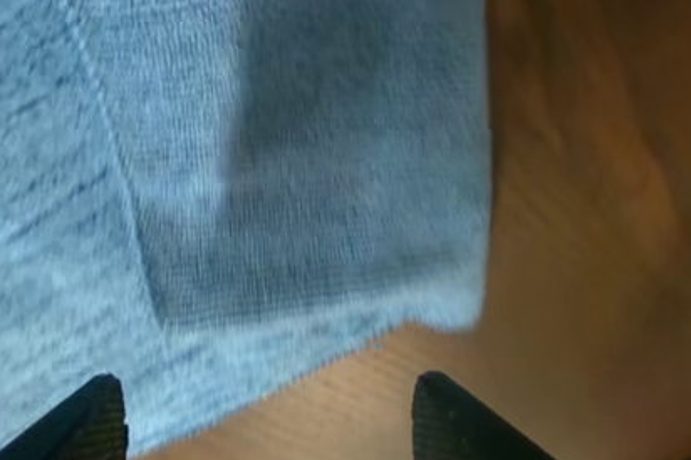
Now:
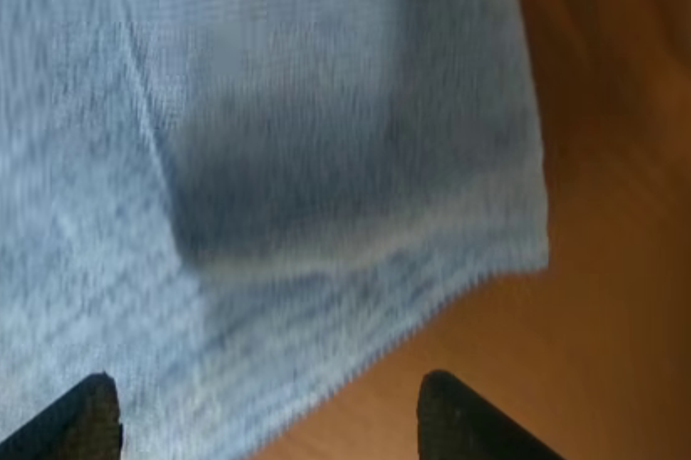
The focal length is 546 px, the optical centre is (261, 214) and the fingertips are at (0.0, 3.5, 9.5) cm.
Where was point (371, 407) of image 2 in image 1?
[316, 392]
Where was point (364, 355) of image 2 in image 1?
[312, 365]
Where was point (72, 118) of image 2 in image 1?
[61, 203]
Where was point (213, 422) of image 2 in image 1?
[180, 406]
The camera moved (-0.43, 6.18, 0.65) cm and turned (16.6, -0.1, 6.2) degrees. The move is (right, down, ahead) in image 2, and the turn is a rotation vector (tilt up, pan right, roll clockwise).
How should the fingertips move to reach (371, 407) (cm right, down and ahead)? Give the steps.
In image 1: (316, 392)
Lens distortion: small
With the camera's turn undone = (316, 392) rotated by (-16.6, 0.1, -6.2) degrees = (357, 582)
Shift in y = 582 − 407 = 175 px
Pixels from centre = 582 − 214 = 368 px
Depth = (focal length × move down − pixels from centre × move ahead) ÷ shift = (546 × 6.18 − 368 × 0.65) ÷ 175 = (3374.28 − 239.2) ÷ 175 = 3135.08 ÷ 175 = 17.9 cm
Right of the camera = (x − centre x) × depth ÷ focal length = (371 − 261) × 17.9 ÷ 546 = 3.6 cm
Down from the camera = (y − centre y) × depth ÷ focal length = (407 − 214) × 17.9 ÷ 546 = 6.3 cm
From the fingertips = (right, down, depth) − fingertips = (3.6, 6.3, 17.9) − (0.0, 3.5, 9.5) = (3.6, 2.8, 8.4) cm
Is that point where the fingertips would close? no
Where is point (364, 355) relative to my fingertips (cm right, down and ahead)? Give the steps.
In image 1: (312, 365)
Lens distortion: small
With the camera's turn undone = (312, 365) rotated by (-16.6, 0.1, -6.2) degrees = (347, 548)
Shift in y = 548 − 355 = 193 px
Pixels from centre = 548 − 214 = 334 px
Depth = (focal length × move down − pixels from centre × move ahead) ÷ shift = (546 × 6.18 − 334 × 0.65) ÷ 193 = (3374.28 − 217.1) ÷ 193 = 3157.18 ÷ 193 = 16.4 cm
Right of the camera = (x − centre x) × depth ÷ focal length = (364 − 261) × 16.4 ÷ 546 = 3.1 cm
Down from the camera = (y − centre y) × depth ÷ focal length = (355 − 214) × 16.4 ÷ 546 = 4.2 cm
From the fingertips = (right, down, depth) − fingertips = (3.1, 4.2, 16.4) − (0.0, 3.5, 9.5) = (3.1, 0.7, 6.9) cm
Is that point where the fingertips would close? no
